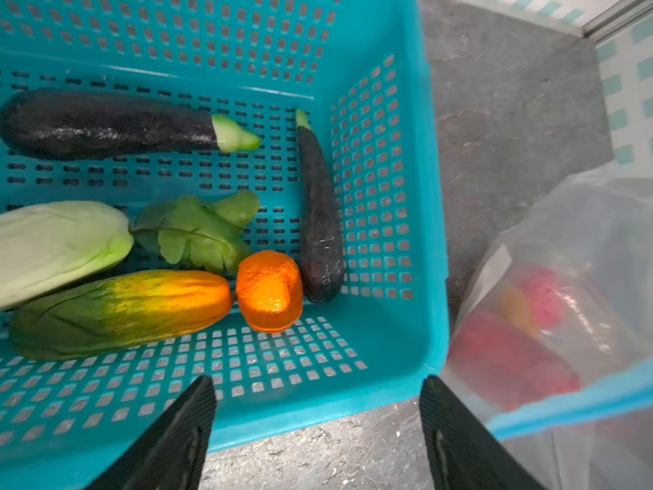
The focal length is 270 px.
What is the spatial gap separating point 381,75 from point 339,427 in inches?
11.16

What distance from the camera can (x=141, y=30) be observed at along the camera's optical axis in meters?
0.187

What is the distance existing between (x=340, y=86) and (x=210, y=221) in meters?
0.159

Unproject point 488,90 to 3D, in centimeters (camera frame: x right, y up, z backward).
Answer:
(21.5, 19.3, -36.9)

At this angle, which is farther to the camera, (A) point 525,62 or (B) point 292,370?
(A) point 525,62

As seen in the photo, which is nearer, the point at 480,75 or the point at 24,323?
the point at 24,323

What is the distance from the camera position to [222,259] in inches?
7.99

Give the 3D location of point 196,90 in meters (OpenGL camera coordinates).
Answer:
(-0.112, 0.125, -0.228)

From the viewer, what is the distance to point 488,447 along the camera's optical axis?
65 mm

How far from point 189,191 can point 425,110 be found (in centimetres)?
18.8

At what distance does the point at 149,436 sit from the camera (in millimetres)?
71

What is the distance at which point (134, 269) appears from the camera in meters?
0.204

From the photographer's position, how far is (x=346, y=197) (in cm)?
24.2

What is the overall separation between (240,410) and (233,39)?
235 mm

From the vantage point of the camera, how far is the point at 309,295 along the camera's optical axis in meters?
0.227

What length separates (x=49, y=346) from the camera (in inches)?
5.88

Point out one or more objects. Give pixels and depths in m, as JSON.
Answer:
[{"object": "teal basket", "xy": [434, 255], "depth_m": 0.180}, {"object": "white-green cabbage", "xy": [16, 255], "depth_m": 0.143}]

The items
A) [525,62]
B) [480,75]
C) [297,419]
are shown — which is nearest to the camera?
[297,419]
